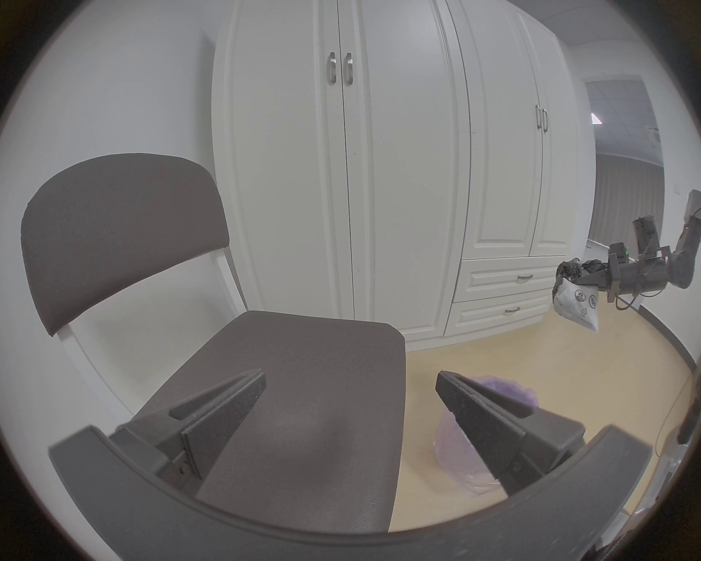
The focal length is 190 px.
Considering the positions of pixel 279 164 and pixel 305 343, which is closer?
pixel 305 343

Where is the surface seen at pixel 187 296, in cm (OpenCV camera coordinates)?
(-60.6, 5.4, 57.4)

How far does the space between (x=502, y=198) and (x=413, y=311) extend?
0.549m

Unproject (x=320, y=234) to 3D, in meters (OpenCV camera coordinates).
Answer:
(-0.088, -0.143, 0.562)

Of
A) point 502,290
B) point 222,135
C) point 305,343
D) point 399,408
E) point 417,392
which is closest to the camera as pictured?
point 399,408

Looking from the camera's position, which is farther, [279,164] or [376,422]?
[279,164]

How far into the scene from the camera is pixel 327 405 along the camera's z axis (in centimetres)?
20.7

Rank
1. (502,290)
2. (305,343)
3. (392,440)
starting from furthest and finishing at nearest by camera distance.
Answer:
(502,290), (305,343), (392,440)

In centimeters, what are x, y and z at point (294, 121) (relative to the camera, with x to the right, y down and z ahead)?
(-15.2, -44.0, 41.1)

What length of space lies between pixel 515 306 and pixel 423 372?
585 millimetres

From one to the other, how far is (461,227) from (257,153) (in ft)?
2.233

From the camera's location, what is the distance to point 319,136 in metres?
0.438

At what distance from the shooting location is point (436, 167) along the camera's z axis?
1.610ft

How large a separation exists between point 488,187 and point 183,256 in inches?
33.84

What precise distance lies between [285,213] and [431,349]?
838 mm

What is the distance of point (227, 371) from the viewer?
251mm

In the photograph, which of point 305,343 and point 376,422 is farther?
point 305,343

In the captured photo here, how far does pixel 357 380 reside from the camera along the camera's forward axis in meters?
0.239

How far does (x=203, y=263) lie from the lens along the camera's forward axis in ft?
2.156

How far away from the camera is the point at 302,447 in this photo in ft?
0.521

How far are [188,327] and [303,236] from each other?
0.554 m

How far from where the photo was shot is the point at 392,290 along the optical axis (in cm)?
66.8

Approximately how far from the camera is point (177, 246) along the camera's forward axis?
25.0cm
